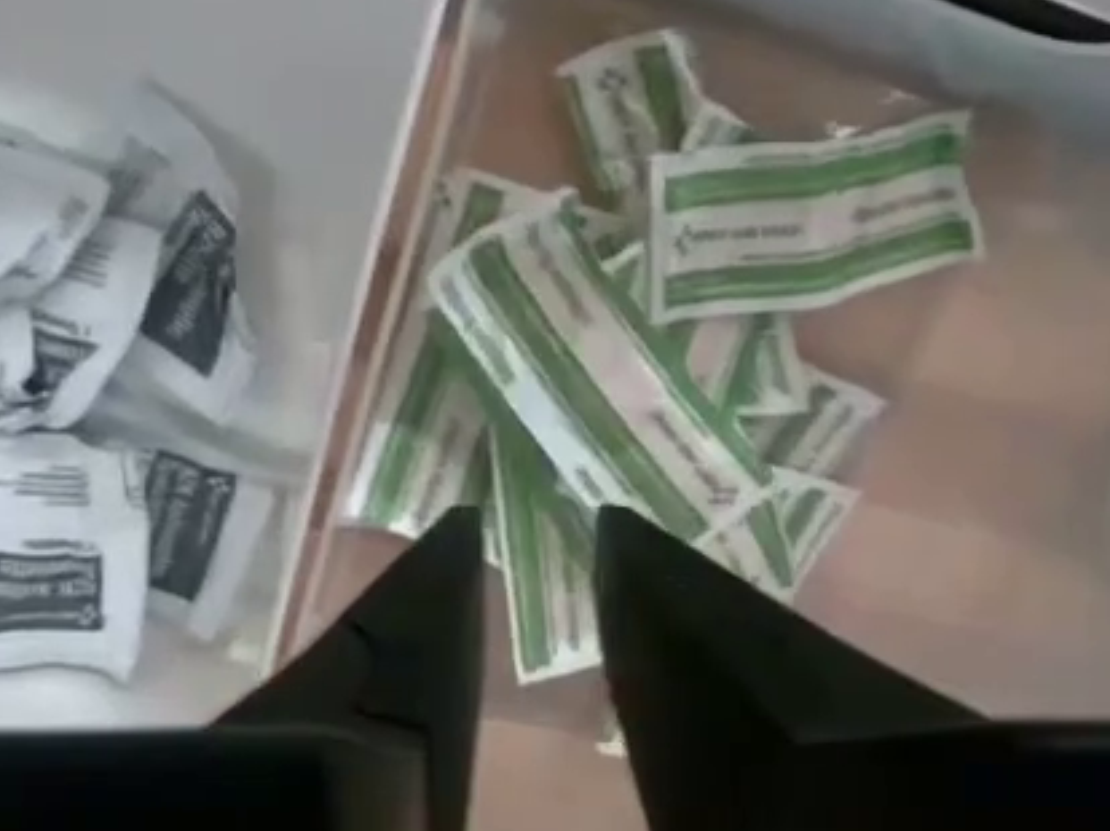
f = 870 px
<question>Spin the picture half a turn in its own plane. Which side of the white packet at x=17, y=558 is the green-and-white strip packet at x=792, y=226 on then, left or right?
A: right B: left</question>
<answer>B</answer>
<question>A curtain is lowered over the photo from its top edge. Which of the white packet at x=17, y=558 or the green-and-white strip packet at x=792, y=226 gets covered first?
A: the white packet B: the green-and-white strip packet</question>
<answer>B</answer>
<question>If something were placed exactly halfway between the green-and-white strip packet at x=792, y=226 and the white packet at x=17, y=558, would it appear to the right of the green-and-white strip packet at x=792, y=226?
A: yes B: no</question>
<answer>B</answer>
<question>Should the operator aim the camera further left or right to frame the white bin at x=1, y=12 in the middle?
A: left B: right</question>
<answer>A</answer>
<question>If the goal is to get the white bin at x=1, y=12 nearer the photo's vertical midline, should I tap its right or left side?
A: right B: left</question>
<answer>B</answer>
